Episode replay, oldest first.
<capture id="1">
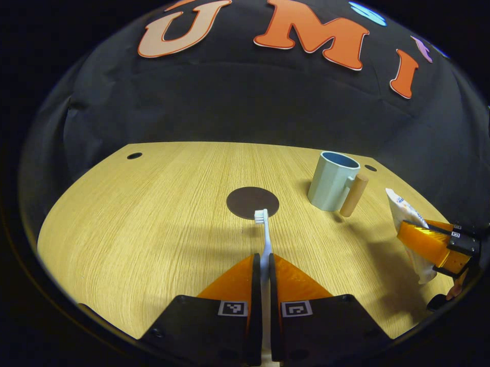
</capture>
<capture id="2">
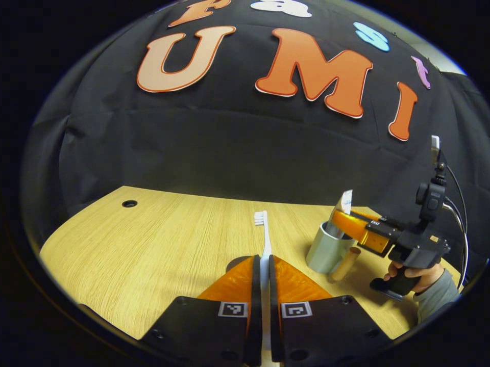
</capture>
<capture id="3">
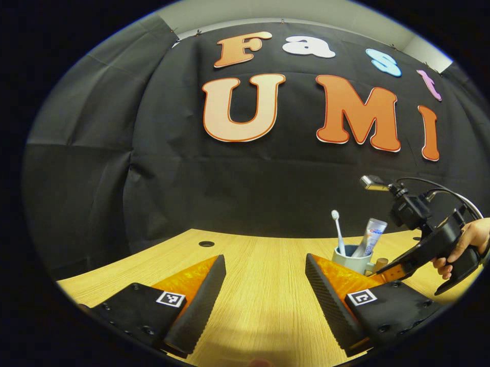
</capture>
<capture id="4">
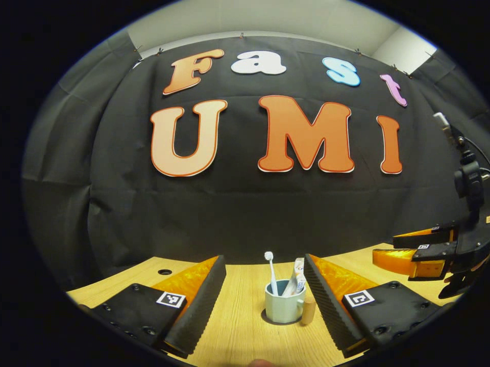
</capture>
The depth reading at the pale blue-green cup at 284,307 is 212 mm.
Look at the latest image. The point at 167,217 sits 582 mm from the camera.
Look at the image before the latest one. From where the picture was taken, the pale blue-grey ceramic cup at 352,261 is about 232 mm away.
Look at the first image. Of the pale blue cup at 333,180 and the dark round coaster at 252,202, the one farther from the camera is the dark round coaster.
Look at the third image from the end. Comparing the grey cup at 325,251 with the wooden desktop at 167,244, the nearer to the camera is the grey cup.
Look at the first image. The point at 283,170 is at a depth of 393 mm.
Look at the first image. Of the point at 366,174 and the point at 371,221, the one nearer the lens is the point at 371,221.
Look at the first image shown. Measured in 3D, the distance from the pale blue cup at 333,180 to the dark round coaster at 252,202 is 142 mm.
